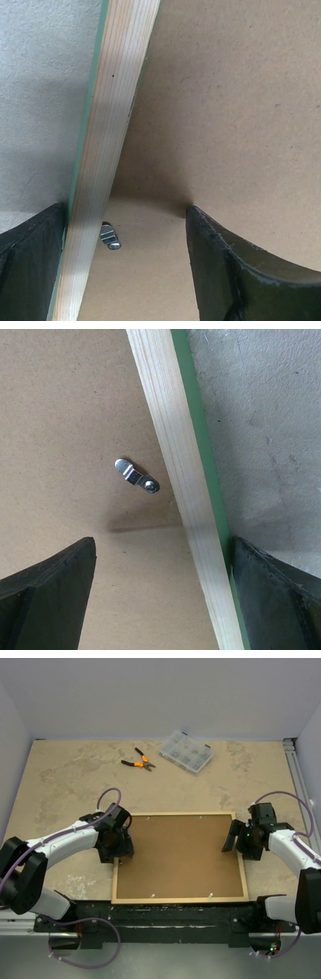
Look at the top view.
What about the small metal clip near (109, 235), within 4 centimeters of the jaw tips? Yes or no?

Yes

